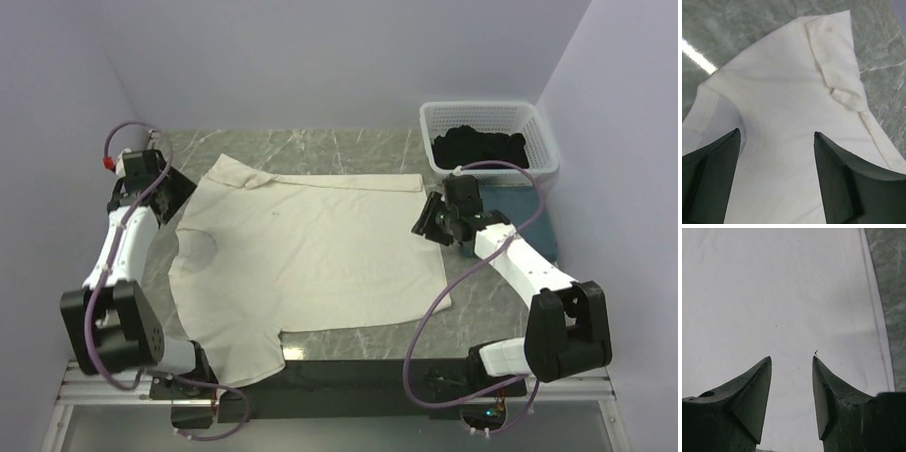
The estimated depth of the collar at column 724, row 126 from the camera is 26.7cm.
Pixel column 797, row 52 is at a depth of 30.5cm.
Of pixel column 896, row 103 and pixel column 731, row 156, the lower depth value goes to pixel column 731, row 156.
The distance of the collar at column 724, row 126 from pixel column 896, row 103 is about 40.1cm.
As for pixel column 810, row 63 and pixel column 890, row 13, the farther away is pixel column 890, row 13.
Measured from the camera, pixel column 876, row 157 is 45.4cm away.
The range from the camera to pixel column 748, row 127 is 28.5cm.
